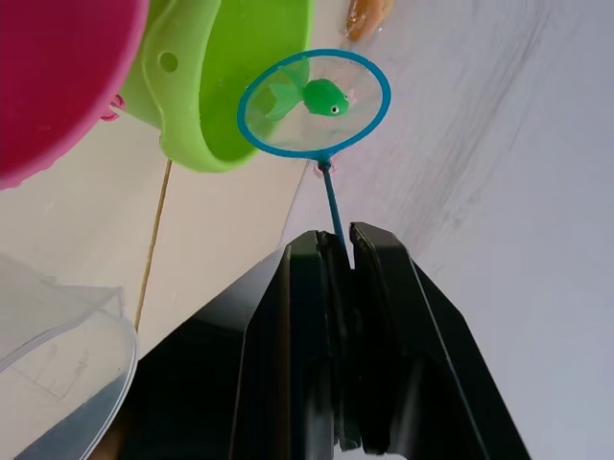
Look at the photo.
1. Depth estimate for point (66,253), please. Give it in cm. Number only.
25.0
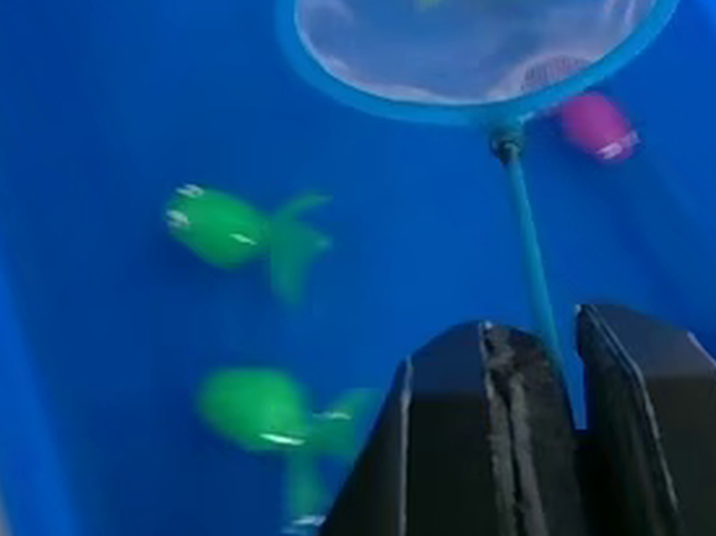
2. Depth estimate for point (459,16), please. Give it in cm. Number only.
20.4
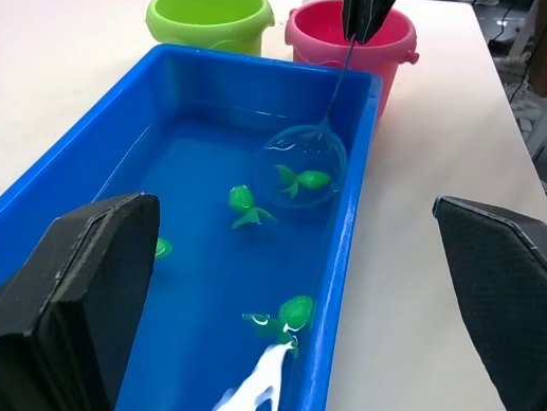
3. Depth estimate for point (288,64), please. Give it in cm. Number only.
32.2
